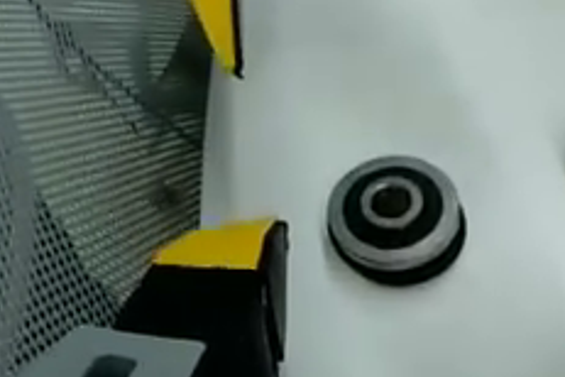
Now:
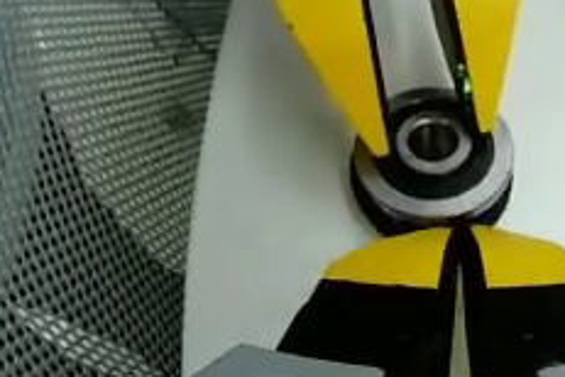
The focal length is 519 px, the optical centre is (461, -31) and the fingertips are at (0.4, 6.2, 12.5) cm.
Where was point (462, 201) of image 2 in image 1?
[419, 248]
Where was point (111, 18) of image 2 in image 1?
[87, 108]
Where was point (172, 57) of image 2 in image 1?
[150, 143]
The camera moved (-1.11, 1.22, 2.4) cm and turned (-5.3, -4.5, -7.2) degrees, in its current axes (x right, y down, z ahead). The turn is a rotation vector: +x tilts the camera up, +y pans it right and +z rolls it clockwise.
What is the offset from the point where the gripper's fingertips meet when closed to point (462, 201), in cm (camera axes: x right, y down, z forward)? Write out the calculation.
In image 1: (419, 248)
Lens distortion: too large to triangulate
Depth by eye ~ 11.5 cm
Right of the camera ~ 0.0 cm
Down from the camera ~ 5.5 cm
Offset = (right, down, depth) - fingertips = (0.0, 5.5, 11.5) - (0.4, 6.2, 12.5) = (-0.4, -0.7, -1.0) cm
Between the fingers? yes
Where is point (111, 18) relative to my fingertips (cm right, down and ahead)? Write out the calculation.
In image 1: (87, 108)
Lens distortion: too large to triangulate
Depth by eye ~ 16.1 cm
Right of the camera ~ -13.0 cm
Down from the camera ~ 1.8 cm
Offset = (right, down, depth) - fingertips = (-13.0, 1.8, 16.1) - (0.4, 6.2, 12.5) = (-13.4, -4.4, 3.6) cm
Between the fingers? no
